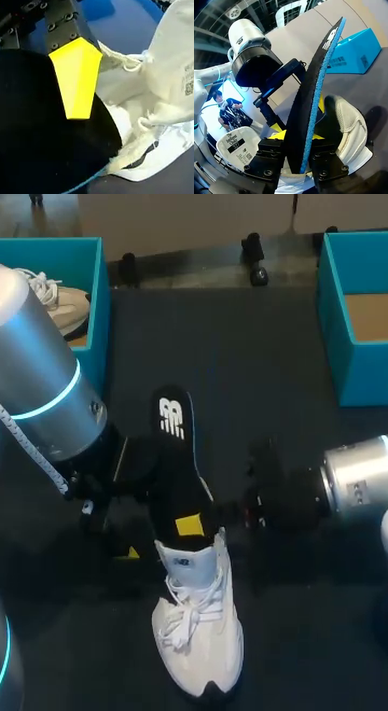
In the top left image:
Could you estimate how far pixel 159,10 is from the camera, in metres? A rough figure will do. 0.46 m
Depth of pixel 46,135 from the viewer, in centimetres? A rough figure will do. 7 cm
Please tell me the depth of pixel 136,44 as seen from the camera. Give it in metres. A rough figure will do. 0.32 m
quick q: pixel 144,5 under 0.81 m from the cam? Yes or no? yes
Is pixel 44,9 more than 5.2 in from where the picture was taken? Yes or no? no
